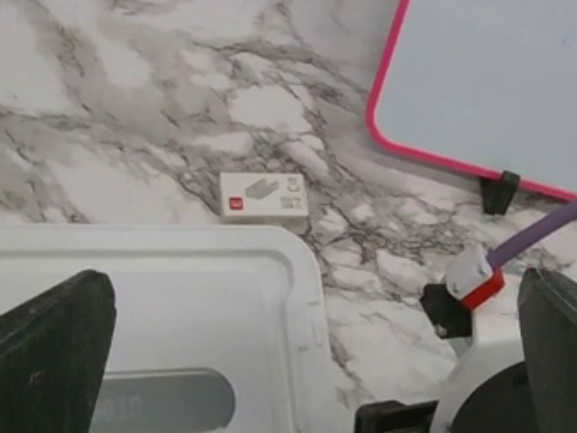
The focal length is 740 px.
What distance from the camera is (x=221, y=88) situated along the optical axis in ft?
1.707

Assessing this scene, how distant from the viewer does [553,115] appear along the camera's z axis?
0.505 meters

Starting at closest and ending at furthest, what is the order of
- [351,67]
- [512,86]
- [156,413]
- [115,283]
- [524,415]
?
1. [524,415]
2. [156,413]
3. [115,283]
4. [512,86]
5. [351,67]

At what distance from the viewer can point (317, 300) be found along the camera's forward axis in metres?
0.453

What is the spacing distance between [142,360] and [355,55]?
0.933ft

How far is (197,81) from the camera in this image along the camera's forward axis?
518 mm

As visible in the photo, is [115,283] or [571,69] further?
[571,69]

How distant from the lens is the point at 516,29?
1.591 ft

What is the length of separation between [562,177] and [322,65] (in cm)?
19.5

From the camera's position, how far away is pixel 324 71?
552mm

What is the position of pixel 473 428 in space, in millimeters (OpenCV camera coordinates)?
(56, 64, 221)

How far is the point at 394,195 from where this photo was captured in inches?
20.44

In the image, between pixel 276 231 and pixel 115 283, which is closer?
pixel 115 283

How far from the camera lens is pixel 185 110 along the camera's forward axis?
50.5cm

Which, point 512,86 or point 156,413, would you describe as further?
point 512,86

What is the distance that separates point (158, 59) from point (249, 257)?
0.160 meters

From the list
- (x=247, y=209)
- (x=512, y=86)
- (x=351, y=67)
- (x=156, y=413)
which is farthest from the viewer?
(x=351, y=67)

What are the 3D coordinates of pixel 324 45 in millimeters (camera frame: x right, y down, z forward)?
(28, -131, 562)

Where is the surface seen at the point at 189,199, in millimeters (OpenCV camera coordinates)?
(-62, -11, 477)

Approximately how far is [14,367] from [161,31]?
1.477 ft

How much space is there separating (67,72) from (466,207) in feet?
0.947

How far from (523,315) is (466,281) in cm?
15.5

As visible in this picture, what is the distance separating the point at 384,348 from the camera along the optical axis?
46.6 cm
